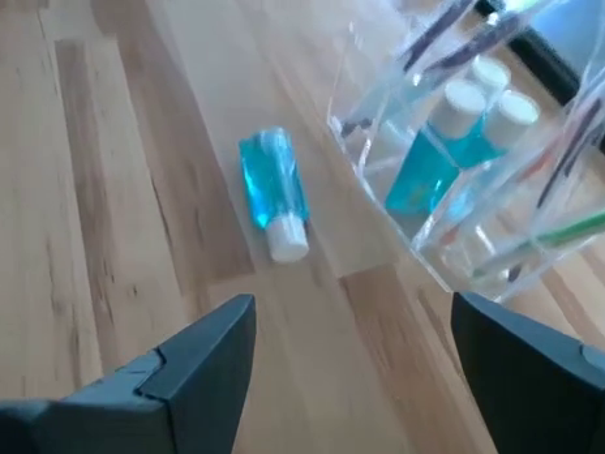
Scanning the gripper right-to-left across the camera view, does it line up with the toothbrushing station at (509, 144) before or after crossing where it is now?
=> before
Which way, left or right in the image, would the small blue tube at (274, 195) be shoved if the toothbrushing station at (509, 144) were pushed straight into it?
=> left
